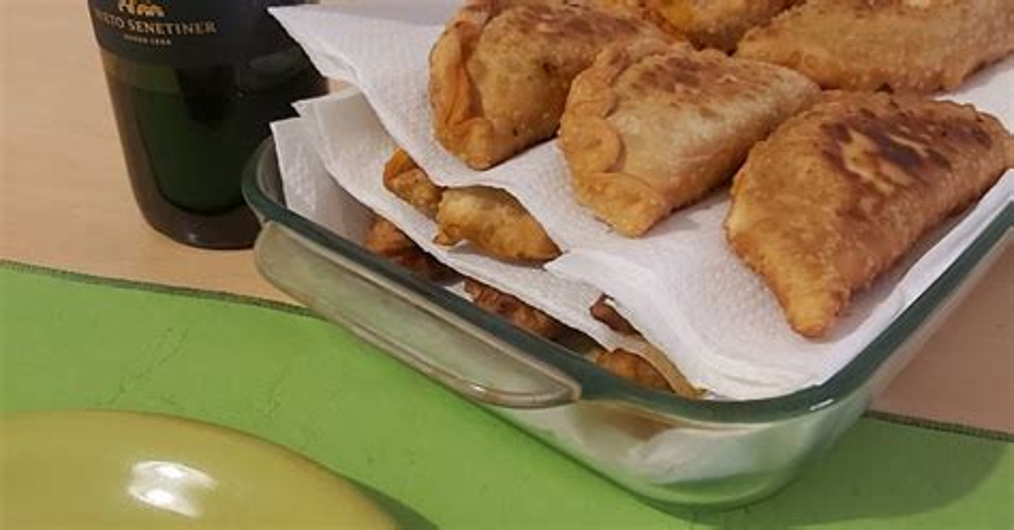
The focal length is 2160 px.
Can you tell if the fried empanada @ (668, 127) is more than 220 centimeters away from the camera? no
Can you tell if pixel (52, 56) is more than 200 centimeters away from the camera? no
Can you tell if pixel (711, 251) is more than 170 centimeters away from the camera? no
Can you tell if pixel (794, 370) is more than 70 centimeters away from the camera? yes
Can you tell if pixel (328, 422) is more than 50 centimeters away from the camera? yes
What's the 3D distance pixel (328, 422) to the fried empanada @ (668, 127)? 8.1 inches
